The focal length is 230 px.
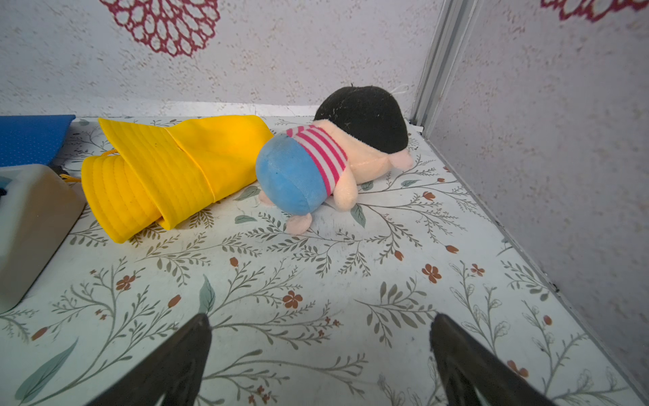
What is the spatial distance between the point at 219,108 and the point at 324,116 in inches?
11.18

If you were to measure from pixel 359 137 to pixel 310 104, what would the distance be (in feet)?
0.883

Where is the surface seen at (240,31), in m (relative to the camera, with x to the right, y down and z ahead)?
(-0.133, -0.258, 0.374)

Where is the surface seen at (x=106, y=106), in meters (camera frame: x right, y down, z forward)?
(-0.392, -0.157, 0.413)

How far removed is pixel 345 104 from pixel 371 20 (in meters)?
0.249

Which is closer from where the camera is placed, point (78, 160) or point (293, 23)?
point (78, 160)

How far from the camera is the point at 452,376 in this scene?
0.272 ft

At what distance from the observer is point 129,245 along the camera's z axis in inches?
8.35

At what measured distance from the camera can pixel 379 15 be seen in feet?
1.257

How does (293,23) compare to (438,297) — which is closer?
(438,297)

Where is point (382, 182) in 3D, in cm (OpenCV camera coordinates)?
(8.0, -2.1, 29.9)

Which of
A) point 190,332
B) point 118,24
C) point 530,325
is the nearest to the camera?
point 190,332

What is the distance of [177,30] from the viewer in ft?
1.188

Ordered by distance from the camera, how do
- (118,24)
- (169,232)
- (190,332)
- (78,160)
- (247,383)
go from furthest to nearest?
(118,24) → (78,160) → (169,232) → (247,383) → (190,332)

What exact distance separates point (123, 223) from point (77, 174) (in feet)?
0.530

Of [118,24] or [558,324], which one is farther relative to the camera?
[118,24]

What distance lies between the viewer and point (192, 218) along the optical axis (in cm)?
23.8

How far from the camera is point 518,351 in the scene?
0.551 feet

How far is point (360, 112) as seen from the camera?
233 mm

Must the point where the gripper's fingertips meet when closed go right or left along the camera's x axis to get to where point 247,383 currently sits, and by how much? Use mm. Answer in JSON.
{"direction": "left", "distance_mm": 48}

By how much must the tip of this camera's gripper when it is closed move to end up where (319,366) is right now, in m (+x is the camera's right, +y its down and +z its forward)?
(-0.002, 0.056, 0.059)

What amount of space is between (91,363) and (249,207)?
0.156m

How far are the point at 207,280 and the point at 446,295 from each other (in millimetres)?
204

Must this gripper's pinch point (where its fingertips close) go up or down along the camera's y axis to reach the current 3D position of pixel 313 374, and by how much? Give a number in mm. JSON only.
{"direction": "down", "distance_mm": 58}

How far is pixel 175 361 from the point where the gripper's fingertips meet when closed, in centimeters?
5.3

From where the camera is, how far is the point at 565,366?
0.163 m

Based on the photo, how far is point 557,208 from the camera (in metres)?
0.257
